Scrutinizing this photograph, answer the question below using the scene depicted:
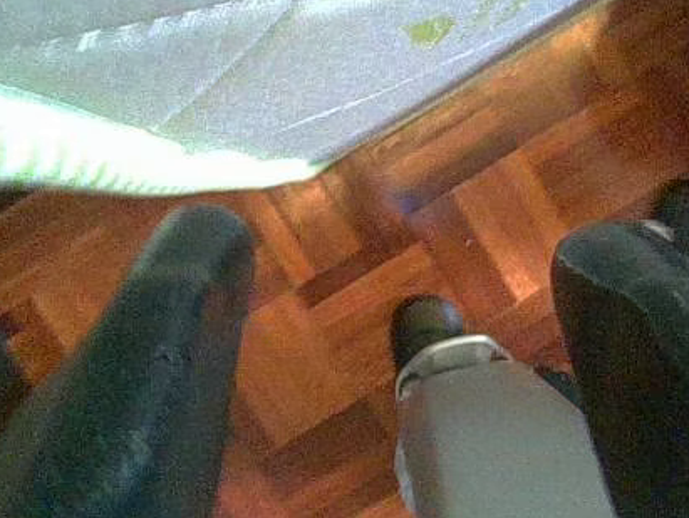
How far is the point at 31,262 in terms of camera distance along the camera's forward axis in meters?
0.663

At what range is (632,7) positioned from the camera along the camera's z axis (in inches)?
24.93

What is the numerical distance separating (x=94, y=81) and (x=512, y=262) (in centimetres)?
57.0

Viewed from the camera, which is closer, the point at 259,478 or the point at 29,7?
the point at 29,7

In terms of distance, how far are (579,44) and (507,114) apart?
0.319 ft

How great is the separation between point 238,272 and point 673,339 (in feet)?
0.189

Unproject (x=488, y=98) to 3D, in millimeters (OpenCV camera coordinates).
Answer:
(141, -158, 650)

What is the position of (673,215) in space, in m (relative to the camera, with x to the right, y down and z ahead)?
(0.321, -0.043, 0.650)

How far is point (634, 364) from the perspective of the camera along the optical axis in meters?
0.076

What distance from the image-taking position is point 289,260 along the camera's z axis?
2.219ft

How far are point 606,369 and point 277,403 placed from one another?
2.064 feet

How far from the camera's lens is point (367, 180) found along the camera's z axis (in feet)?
2.179

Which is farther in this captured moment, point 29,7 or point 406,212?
point 406,212

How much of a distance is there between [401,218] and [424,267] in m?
0.054

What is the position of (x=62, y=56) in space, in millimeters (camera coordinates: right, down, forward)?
(-52, -37, 123)

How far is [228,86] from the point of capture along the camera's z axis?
7.57 inches

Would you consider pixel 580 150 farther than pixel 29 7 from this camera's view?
Yes

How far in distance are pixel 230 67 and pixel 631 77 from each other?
0.576m

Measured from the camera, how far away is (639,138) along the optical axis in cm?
64.8

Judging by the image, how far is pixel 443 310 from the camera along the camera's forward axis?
0.641 m

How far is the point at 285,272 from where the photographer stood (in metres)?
0.678
